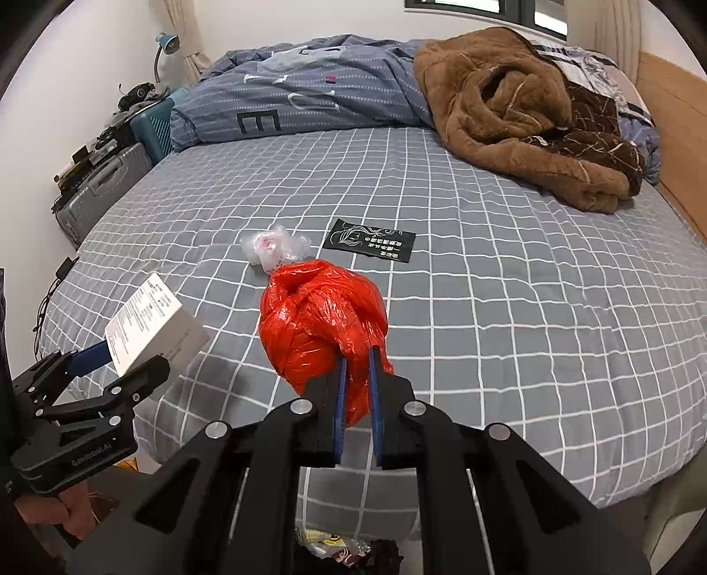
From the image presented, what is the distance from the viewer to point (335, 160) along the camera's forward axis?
589 millimetres

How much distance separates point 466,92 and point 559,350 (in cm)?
63.3

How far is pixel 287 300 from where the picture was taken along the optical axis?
0.117 metres

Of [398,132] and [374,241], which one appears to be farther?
[398,132]

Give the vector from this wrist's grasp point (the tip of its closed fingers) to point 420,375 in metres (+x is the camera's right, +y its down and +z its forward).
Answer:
(0.056, 0.047, 0.117)

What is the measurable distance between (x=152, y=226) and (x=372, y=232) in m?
0.504

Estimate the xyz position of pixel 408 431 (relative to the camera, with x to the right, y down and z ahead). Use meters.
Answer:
(0.013, 0.039, 0.066)

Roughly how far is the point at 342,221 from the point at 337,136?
45.0cm

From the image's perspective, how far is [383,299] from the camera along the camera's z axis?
1.019 ft

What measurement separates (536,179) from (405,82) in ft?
1.525

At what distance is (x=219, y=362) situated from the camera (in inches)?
10.50

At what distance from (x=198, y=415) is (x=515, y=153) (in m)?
0.692

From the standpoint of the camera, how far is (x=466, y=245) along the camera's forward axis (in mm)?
361

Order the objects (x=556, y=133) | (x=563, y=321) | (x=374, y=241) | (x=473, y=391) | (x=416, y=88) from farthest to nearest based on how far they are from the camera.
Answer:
(x=416, y=88)
(x=556, y=133)
(x=374, y=241)
(x=563, y=321)
(x=473, y=391)

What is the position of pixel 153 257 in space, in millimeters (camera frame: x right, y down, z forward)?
(-390, -58, 402)

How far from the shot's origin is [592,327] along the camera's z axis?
25.7 cm

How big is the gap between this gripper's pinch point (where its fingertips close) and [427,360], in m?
0.147

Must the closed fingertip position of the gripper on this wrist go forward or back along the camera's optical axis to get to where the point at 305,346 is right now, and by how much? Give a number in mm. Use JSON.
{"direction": "back", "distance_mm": 19}

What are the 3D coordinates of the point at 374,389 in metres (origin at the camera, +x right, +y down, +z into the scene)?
(0.005, 0.032, 0.082)

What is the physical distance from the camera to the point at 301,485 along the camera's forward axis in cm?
18.7

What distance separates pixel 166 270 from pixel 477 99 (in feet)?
2.491

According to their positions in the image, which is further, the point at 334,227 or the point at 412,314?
the point at 334,227

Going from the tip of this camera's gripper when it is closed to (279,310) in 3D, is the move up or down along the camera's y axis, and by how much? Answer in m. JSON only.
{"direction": "up", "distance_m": 0.027}

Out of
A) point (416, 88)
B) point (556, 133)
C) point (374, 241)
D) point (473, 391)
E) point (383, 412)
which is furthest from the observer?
point (416, 88)

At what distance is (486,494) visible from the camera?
0.160ft

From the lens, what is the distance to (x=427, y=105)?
25.05 inches
